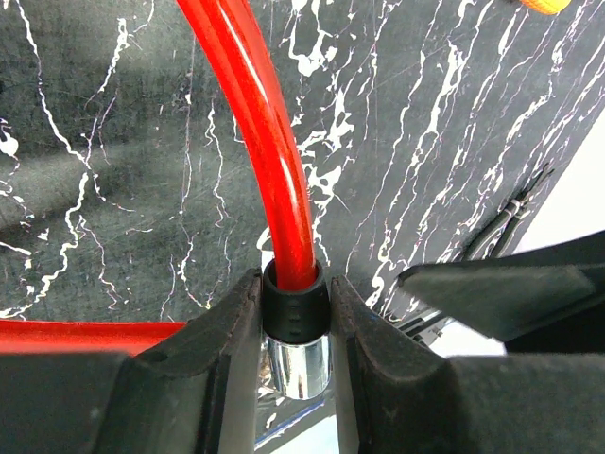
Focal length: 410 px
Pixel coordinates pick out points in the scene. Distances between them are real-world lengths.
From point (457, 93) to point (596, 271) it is nineteen centimetres.
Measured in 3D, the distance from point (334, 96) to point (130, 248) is thirteen centimetres.
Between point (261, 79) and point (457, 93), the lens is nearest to point (261, 79).
